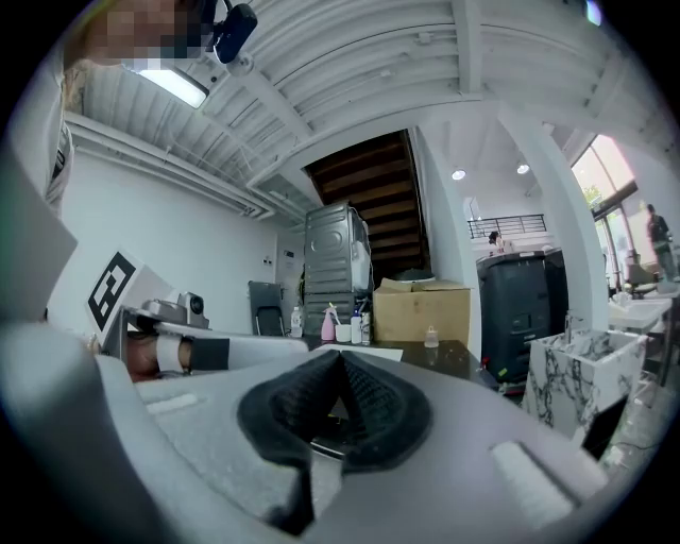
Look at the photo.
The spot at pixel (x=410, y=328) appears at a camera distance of 0.81 metres.
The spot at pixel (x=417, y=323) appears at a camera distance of 0.80 metres.
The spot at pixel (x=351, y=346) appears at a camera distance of 0.81 metres.
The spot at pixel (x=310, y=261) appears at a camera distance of 1.49 metres.
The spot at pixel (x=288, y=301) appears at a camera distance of 3.02 metres.
